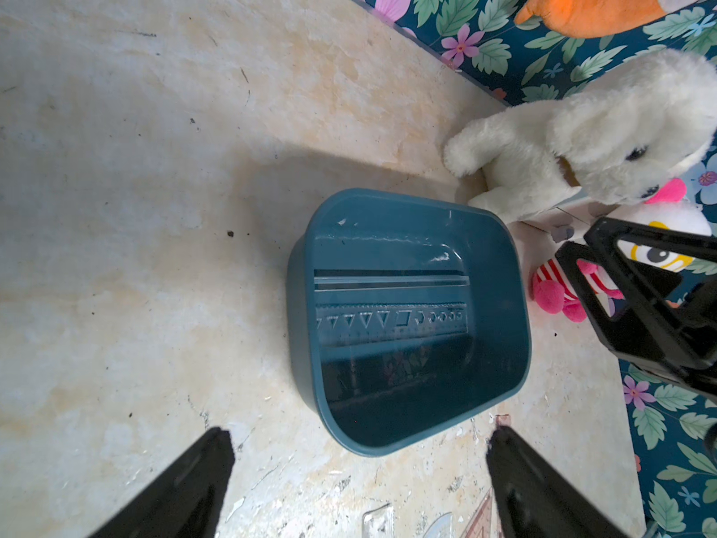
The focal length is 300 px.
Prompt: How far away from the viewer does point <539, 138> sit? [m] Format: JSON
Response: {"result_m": 0.309}

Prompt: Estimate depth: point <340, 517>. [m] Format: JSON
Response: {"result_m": 0.234}

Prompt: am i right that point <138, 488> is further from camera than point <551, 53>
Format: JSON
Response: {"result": false}

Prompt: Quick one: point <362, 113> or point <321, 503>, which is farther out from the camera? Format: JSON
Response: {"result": "point <362, 113>"}

